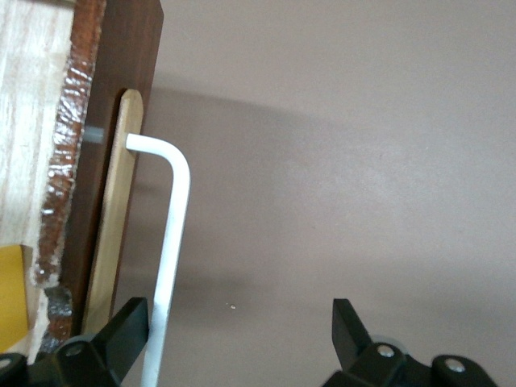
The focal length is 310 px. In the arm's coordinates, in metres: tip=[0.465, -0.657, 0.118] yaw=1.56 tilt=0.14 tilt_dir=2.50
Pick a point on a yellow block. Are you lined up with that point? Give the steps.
Yellow block: at (13, 305)
Spot straight below the gripper: (239, 267)
Offset right in the image ≈ -0.127 m
Offset up in the image ≈ 0.004 m
Image right, in the arm's axes = (cos(yaw), sin(yaw)) = (cos(1.56), sin(1.56)) = (0.011, 1.000)
Image up, in the arm's axes = (-sin(yaw), cos(yaw)) = (-1.000, 0.011)
Move = offset right × image right + offset up × image up = -0.127 × (0.011, 1.000) + 0.004 × (-1.000, 0.011) = (-0.005, -0.127) m
Goal = tip + move = (0.465, -0.657) + (-0.005, -0.127) = (0.460, -0.784) m
Distance to move = √((-0.005)² + (-0.127)²) = 0.127 m
Lined up (within 0.02 m)? 0.127 ≥ 0.02, so no
